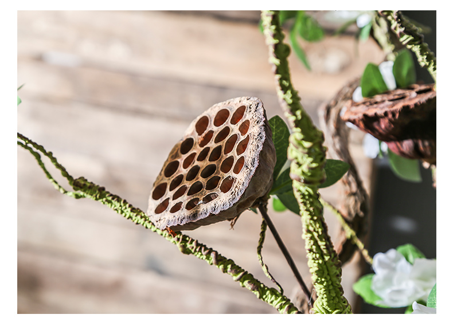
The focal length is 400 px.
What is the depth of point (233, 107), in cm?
23.4
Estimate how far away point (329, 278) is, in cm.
21.3
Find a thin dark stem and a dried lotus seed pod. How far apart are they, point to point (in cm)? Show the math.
Thin dark stem: at (285, 254), depth ~ 25.1 cm
Dried lotus seed pod: at (215, 167), depth ~ 22.9 cm
Offset across the image ~ 7.0 cm
Depth offset = 25.1 - 22.9 = 2.2 cm
Distance = sqrt(offset across the image**2 + depth offset**2) = sqrt(7.0**2 + 2.2**2) = 7.3 cm
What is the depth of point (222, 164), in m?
0.226
